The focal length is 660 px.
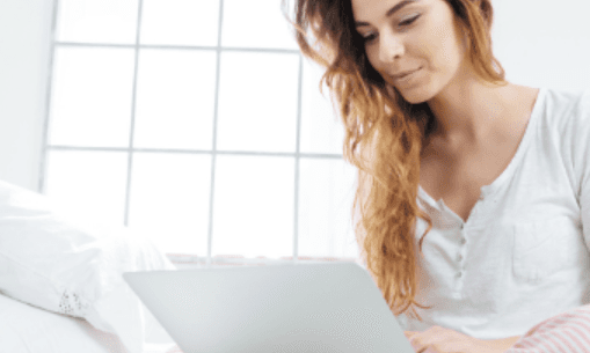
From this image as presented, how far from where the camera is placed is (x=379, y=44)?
1129 millimetres

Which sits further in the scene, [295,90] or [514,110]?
[295,90]

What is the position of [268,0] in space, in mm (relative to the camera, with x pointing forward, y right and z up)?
(3094, -124, 812)

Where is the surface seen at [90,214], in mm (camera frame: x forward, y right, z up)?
(1078, -335, -63)

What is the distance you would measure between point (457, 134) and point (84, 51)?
2254 mm

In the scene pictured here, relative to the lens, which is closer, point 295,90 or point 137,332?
point 137,332

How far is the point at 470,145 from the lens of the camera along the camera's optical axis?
1131 millimetres

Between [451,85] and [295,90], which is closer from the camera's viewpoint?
[451,85]

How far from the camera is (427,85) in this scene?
1109mm

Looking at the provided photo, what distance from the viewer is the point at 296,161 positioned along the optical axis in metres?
2.99

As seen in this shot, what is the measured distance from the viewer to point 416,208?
1.10 m

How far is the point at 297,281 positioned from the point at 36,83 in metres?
2.56

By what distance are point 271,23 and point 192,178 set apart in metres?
0.80

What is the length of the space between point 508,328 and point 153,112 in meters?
2.29

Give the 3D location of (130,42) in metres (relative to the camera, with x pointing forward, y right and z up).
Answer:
(3.02, -0.75, 0.61)

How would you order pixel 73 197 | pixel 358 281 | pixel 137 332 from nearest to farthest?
pixel 358 281, pixel 137 332, pixel 73 197

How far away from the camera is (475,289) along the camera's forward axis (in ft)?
3.26

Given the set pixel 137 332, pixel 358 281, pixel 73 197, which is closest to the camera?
pixel 358 281

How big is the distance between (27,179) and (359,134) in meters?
1.90

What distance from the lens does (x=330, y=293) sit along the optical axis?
516 millimetres

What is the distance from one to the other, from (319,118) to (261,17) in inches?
21.3

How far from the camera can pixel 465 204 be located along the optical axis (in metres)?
1.08

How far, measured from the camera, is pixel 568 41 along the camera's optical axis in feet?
9.56
